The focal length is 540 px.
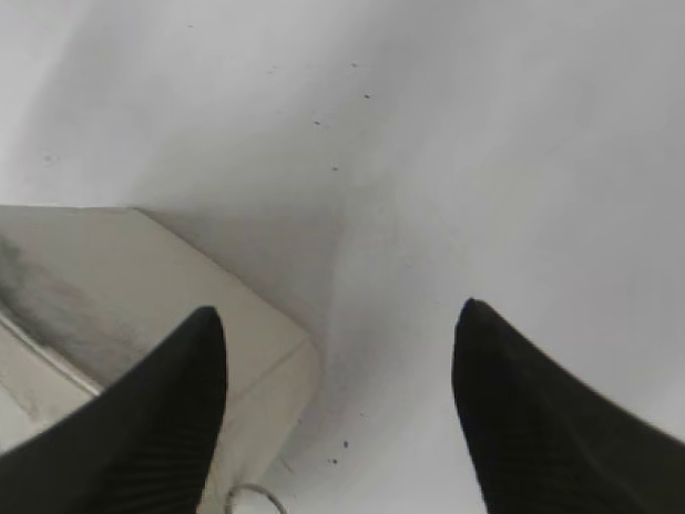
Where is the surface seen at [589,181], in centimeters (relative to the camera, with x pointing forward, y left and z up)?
(27.0, -12.2, 3.8)

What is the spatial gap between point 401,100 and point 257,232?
0.371ft

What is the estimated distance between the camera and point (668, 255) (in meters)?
0.264

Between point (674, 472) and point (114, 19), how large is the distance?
1.197 feet

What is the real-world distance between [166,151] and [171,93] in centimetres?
3.5

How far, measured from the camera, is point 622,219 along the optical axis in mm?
268

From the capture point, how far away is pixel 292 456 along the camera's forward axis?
33.5cm

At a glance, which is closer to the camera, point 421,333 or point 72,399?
point 72,399

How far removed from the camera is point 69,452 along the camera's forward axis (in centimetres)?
7.0

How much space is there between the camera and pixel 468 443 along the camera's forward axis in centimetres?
11.4

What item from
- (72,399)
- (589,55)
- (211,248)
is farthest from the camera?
(211,248)

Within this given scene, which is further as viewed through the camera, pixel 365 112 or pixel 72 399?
pixel 365 112

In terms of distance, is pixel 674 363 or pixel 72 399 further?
pixel 674 363

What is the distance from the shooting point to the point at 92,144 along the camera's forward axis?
1.141 ft

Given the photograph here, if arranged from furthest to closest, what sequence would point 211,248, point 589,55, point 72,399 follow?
point 211,248 > point 589,55 > point 72,399

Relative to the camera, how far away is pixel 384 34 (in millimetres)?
289

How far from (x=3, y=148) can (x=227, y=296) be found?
202 mm

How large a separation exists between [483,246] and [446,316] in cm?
4.3

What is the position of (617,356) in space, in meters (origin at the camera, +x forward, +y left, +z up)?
(0.276, -0.138, -0.050)

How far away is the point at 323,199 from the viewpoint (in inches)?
12.19

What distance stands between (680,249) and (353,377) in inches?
7.12

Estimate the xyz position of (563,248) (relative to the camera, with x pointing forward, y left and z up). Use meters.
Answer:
(0.277, -0.112, 0.004)

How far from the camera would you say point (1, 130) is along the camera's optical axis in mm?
366
